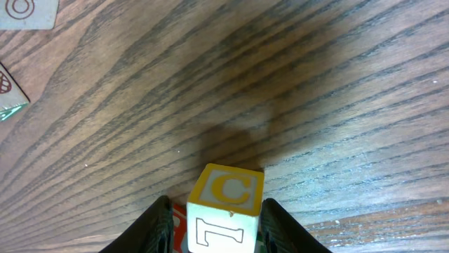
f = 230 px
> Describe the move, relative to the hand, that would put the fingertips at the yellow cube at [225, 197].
It needs 0.1 cm to the right, 0.6 cm up and 0.1 cm forward.
